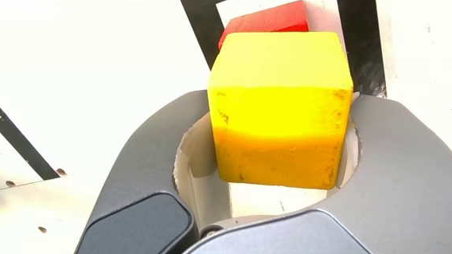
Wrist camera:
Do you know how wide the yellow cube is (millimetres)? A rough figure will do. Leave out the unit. 40
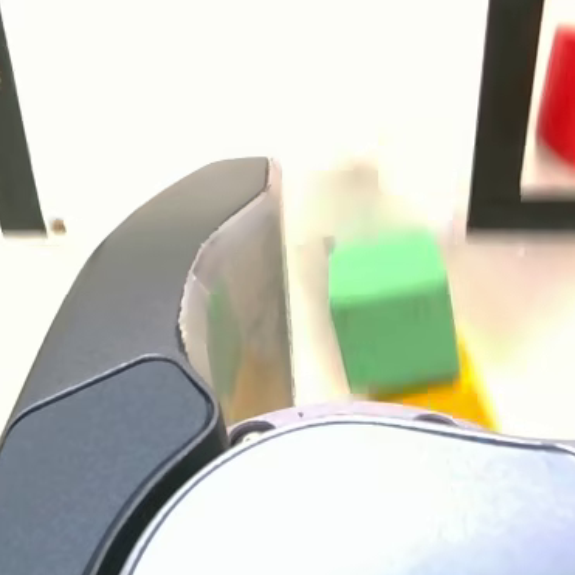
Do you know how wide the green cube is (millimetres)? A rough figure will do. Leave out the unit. 40
